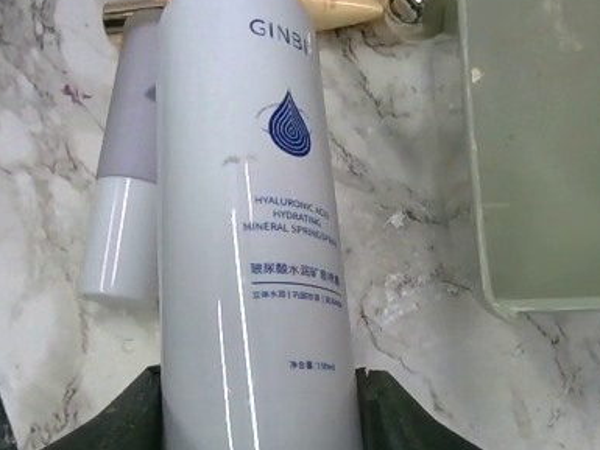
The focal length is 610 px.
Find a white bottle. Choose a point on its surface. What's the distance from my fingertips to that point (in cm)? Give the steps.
Where the fingertips would meet: at (278, 385), depth: about 14.9 cm
White bottle: at (261, 418), depth: about 11.6 cm
Ahead = object depth - fingertip depth = 11.6 - 14.9 = -3.3 cm
Right of the fingertips: about -0.2 cm
Down from the fingertips: about 0.2 cm
Total distance = sqrt(ahead^2 + right^2 + down^2) = sqrt((-3.3)^2 + (-0.2)^2 + 0.2^2) = 3.3 cm
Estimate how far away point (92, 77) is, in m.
0.272
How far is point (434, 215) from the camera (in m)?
0.241
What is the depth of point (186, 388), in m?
0.122
